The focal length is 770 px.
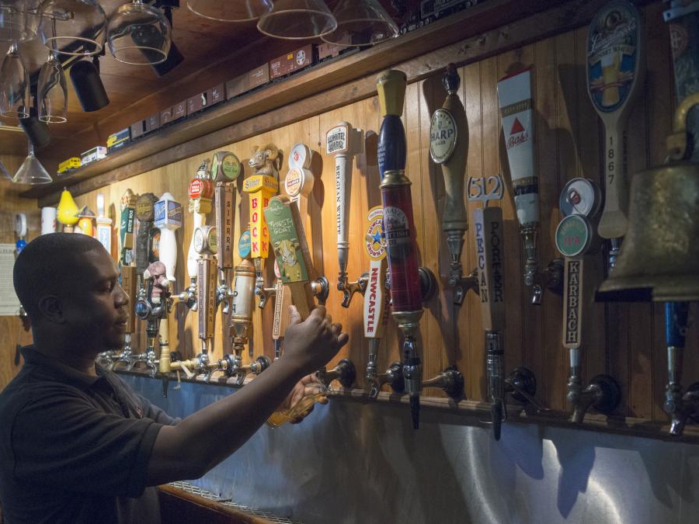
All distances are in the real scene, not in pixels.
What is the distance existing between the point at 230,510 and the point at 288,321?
0.60m

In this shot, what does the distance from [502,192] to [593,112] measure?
27 centimetres

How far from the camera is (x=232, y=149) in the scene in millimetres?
2705

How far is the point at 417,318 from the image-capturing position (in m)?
1.83

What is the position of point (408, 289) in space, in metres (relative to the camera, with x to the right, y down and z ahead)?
(0.14, 0.06, 1.83)

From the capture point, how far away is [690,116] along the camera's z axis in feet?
4.40

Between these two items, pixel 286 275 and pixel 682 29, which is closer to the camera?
pixel 682 29

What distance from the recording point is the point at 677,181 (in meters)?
1.06

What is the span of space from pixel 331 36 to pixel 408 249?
52 cm

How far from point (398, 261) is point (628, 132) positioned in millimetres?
579

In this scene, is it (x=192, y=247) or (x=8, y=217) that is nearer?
(x=192, y=247)

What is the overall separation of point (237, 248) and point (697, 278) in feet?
6.02

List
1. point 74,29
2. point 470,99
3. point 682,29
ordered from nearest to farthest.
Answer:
point 682,29 < point 470,99 < point 74,29

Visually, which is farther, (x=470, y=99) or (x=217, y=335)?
(x=217, y=335)

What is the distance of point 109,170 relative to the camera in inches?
136

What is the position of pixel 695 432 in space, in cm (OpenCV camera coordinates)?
(61, 30, 140)

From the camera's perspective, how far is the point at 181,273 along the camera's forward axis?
297 cm

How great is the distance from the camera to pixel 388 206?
1.85 metres

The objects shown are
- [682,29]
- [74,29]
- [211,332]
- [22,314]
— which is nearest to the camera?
[682,29]

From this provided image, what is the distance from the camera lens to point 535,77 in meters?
1.72

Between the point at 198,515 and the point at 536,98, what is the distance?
164 cm

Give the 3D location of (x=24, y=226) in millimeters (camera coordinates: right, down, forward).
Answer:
(-1823, -201, 4214)

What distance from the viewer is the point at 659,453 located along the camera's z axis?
4.83ft
